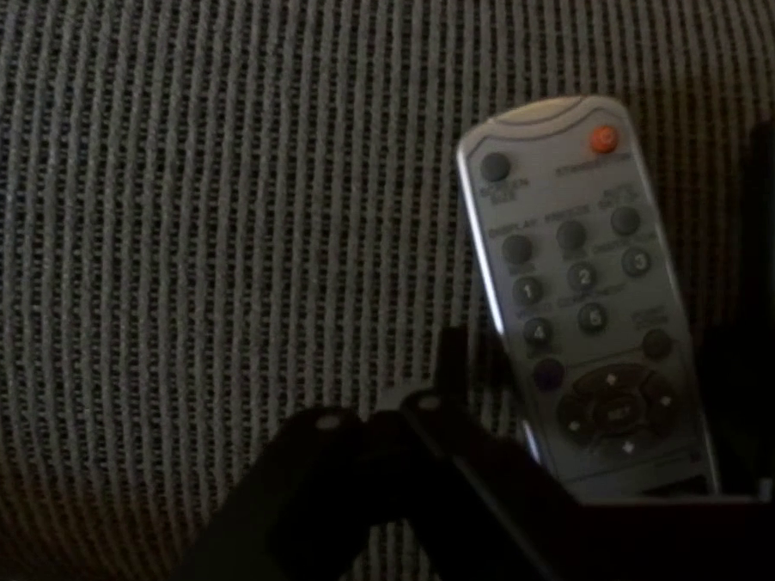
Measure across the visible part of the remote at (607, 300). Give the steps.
True span ≈ 4.8 cm
Edge pixels: (496, 330), (676, 283)
Span in pixels = sqrt((676 - 496)^2 + (330 - 283)^2) = 186 px
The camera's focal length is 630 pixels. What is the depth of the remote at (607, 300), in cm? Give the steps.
Depth = focal length * true span / span in pixels = 630 * 4.8 / 186 = 16.3 cm
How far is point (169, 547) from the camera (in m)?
0.19
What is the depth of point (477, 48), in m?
0.18
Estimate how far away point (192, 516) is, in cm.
18.4
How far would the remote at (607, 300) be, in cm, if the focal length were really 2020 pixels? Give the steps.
Depth = focal length * true span / span in pixels = 2020 * 4.8 / 186 = 52.1 cm
